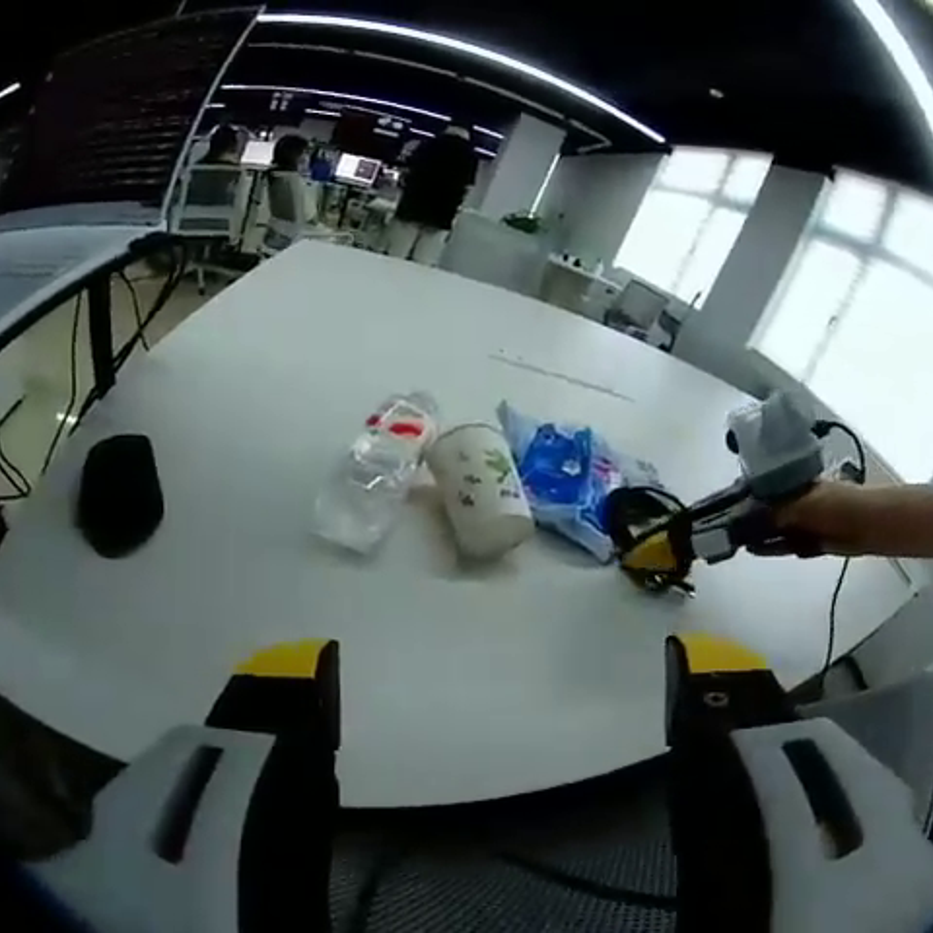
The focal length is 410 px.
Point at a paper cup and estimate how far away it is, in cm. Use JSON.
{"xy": [471, 461], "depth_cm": 28.8}
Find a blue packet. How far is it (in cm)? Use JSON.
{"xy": [570, 467], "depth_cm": 38.8}
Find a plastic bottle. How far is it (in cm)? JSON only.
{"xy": [362, 496], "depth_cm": 26.5}
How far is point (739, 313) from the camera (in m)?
2.701
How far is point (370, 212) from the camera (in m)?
2.713
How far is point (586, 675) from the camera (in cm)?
24.2
